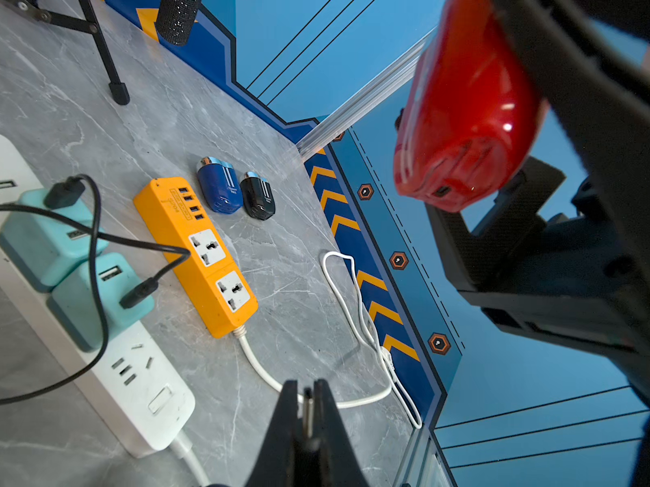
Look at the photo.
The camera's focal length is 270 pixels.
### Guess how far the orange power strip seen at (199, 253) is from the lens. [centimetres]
26 centimetres, roughly.

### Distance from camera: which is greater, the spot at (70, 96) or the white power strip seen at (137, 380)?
The spot at (70, 96) is further away.

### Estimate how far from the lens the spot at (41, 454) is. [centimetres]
14 centimetres or so.

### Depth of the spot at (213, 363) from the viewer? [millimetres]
That's 257 millimetres.

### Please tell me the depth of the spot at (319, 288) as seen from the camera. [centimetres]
51 centimetres, roughly.

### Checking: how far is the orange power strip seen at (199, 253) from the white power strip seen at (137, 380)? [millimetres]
~114 millimetres

